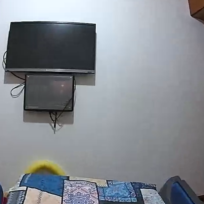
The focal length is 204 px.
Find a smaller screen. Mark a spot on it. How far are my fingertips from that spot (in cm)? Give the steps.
Where the fingertips would meet: pixel (86, 177), depth ≈ 13.1 cm
Smaller screen: pixel (50, 93), depth ≈ 155.4 cm
Ahead = object depth − fingertip depth = 155.4 − 13.1 = 142.3 cm
Right of the fingertips ≈ -28.9 cm
Down from the fingertips ≈ -28.1 cm
Distance = √(ahead² + right² + down²) = √(142.3² + (-28.9)² + (-28.1)²) = 147.9 cm
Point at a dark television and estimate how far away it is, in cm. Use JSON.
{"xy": [50, 47], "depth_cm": 153.7}
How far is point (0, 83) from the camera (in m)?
1.57
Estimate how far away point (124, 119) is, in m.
1.73
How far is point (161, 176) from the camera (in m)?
1.83
